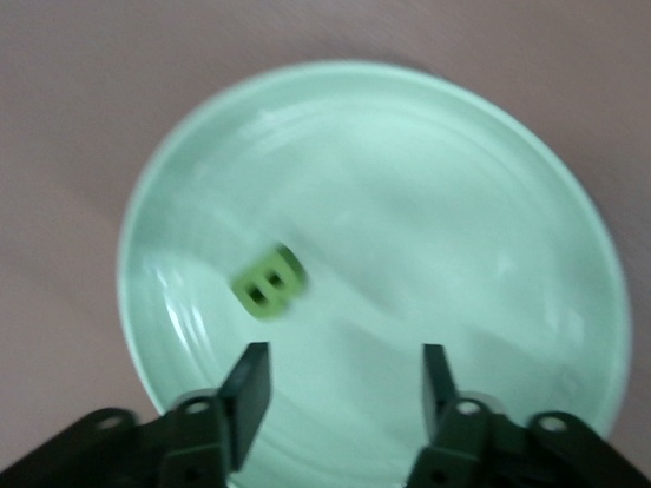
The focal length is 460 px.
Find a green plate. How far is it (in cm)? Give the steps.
Location: (464, 229)
Edge pixels: (124, 331), (598, 215)
Apparent size = sqrt((598 - 124)**2 + (331 - 215)**2) = 488 px
Actual size ~ 19.5 cm
Depth = focal length * actual size / apparent size = 460 * 19.5 / 488 = 18.4 cm
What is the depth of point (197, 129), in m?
0.173
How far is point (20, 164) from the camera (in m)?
0.221
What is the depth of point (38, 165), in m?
0.219
